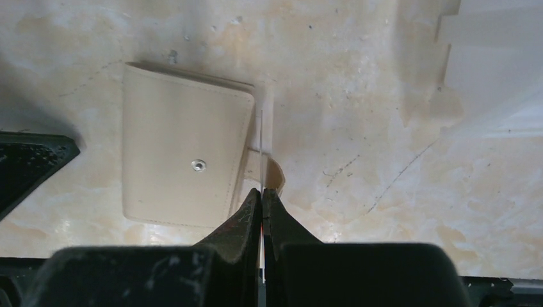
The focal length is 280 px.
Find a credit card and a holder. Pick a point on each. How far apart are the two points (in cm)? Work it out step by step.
Credit card: at (260, 142), depth ≈ 18.7 cm
Holder: at (182, 154), depth ≈ 17.3 cm
Gap in the image plane ≈ 4.9 cm
Depth gap = 18.7 - 17.3 = 1.4 cm
Straight-line distance = √(gap in the image plane² + depth gap²) = √(4.9² + 1.4²) = 5.1 cm
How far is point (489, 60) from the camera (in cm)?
16.6
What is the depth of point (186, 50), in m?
0.163
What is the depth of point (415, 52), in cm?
16.4
